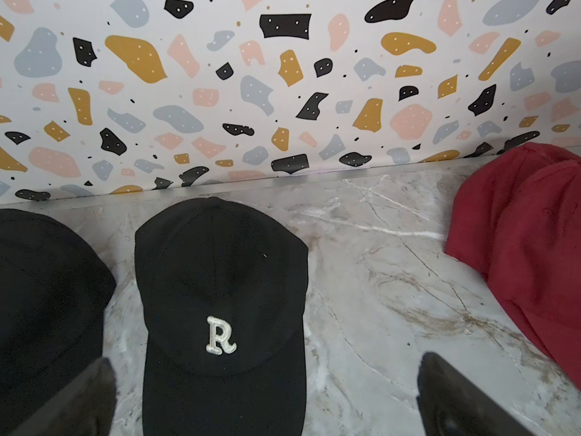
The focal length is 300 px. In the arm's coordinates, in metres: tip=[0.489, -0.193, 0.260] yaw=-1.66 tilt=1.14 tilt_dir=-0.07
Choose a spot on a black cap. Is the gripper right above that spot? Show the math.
Black cap: pixel (220, 262)
Going straight down, the gripper lands at: (276, 426)
Gap right in the image: about -0.046 m
Gap up in the image: about 0.109 m
Image right, in the arm's axes = (cos(yaw), sin(yaw)) = (cos(-1.66), sin(-1.66)) = (-0.089, -0.996)
Image up, in the arm's axes = (-sin(yaw), cos(yaw)) = (0.996, -0.089)
Move = gap right * image right + gap up * image up = -0.046 * (-0.089, -0.996) + 0.109 * (0.996, -0.089) = (0.113, 0.036) m
Target = tip + move = (0.489, -0.193) + (0.113, 0.036) = (0.602, -0.157) m
Distance to move = sqrt(0.113^2 + 0.036^2) = 0.119 m
Lined up (within 0.02 m)? 0.119 >= 0.02, so no
